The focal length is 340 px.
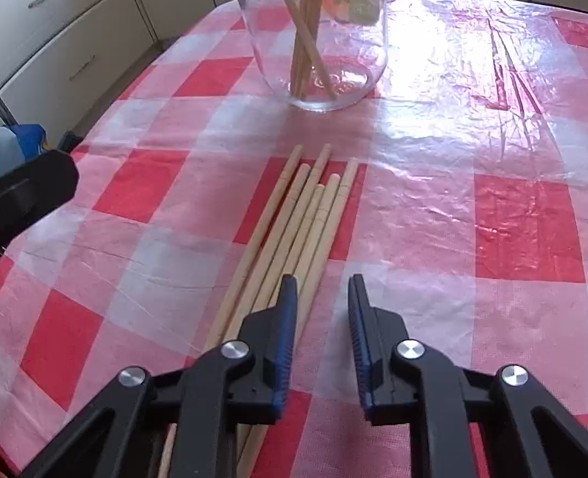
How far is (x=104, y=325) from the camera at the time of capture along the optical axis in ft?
0.487

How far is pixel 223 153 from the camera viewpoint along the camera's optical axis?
19.5 cm

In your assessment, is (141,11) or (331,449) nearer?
(331,449)

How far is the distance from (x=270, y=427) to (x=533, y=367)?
0.101m

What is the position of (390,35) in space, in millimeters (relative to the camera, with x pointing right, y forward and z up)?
(76, 230, 164)

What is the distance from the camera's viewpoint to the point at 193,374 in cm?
7.2

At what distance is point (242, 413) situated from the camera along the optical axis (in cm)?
7.0

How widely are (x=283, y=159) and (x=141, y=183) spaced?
0.305ft

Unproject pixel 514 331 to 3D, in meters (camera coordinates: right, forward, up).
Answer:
(0.083, 0.106, -0.038)

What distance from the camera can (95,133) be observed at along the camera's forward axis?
0.244 meters

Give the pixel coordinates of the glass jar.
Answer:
(315, 17)

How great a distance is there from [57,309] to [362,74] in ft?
0.751

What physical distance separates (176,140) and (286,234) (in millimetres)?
115

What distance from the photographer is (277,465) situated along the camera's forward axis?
103 mm

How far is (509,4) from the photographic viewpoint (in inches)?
8.97

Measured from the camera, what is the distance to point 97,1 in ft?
2.931

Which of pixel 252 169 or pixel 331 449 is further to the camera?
pixel 252 169

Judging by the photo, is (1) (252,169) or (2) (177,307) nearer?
(2) (177,307)
